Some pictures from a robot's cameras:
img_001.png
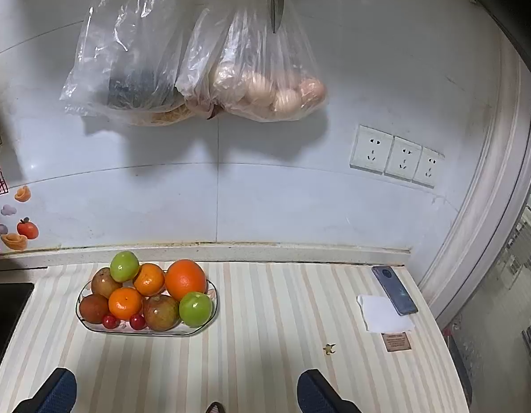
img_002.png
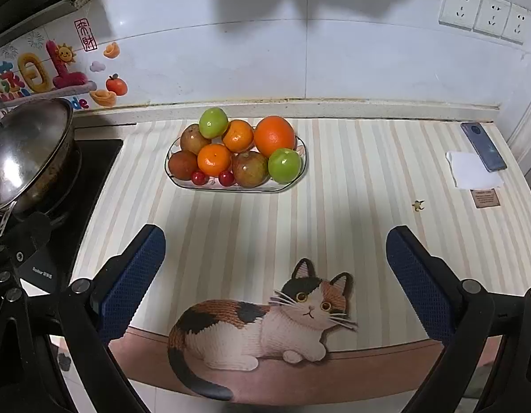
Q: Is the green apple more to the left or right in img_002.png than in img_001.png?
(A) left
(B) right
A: (B)
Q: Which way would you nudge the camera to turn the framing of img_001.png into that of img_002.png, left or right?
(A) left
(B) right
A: (A)
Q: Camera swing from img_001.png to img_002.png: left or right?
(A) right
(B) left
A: (B)
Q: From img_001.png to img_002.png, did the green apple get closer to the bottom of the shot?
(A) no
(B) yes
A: (A)
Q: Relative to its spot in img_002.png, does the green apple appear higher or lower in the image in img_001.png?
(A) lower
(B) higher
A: (A)
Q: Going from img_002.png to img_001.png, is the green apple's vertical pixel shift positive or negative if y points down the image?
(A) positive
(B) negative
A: (A)
